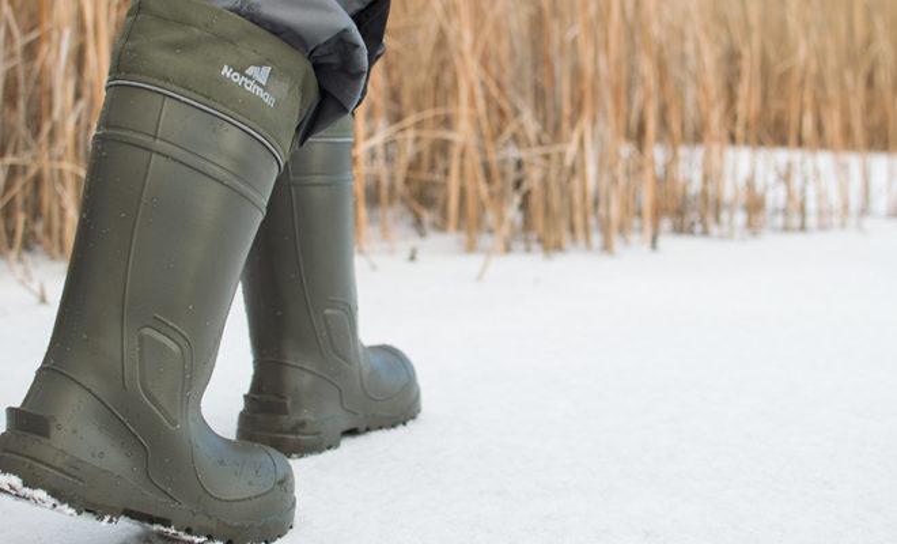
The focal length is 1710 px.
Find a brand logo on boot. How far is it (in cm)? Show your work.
Location: (252, 82)
Endpoints: (224, 65), (276, 99)
Apparent span = sqrt((276 - 224)**2 + (99 - 65)**2) = 62 px
Actual span ~ 5.5 cm
Depth = focal length * actual span / apparent span = 1710 * 5.5 / 62 = 151.7 cm
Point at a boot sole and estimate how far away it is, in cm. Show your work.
Location: (317, 430)
Endpoints: (237, 437), (419, 414)
Apparent span = sqrt((419 - 237)**2 + (437 - 414)**2) = 183 px
Actual span ~ 20.0 cm
Depth = focal length * actual span / apparent span = 1710 * 20.0 / 183 = 186.9 cm
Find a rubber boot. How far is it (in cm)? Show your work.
Location: (314, 316)
Endpoints: (306, 144), (322, 449)
Apparent span = sqrt((322 - 306)**2 + (449 - 144)**2) = 305 px
Actual span ~ 33.1 cm
Depth = focal length * actual span / apparent span = 1710 * 33.1 / 305 = 185.6 cm
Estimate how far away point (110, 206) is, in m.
1.50
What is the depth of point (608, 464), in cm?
184.0
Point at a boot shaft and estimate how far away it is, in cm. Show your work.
Location: (306, 259)
Endpoints: (295, 359), (325, 131)
Apparent span = sqrt((325 - 295)**2 + (359 - 131)**2) = 230 px
Actual span ~ 24.9 cm
Depth = focal length * actual span / apparent span = 1710 * 24.9 / 230 = 185.1 cm
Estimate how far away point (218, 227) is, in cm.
152.5
